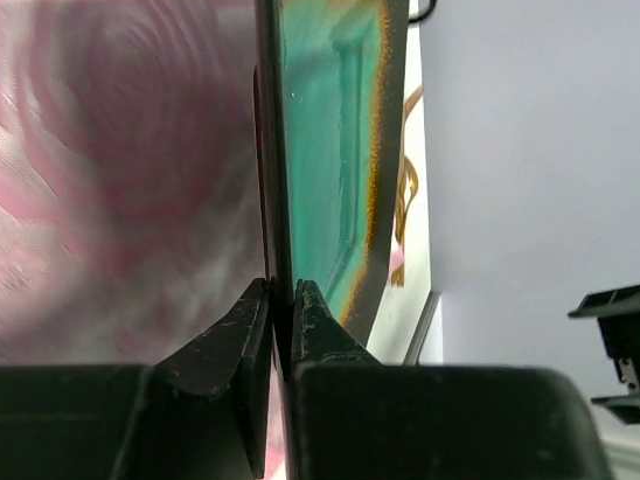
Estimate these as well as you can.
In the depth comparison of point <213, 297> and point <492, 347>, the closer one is point <213, 297>.
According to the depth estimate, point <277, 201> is 115 millimeters from the camera.
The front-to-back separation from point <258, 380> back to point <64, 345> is 61 millimeters.
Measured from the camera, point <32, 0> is 132 millimeters away.
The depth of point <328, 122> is 211 millimeters.
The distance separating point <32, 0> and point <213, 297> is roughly 138 millimeters.
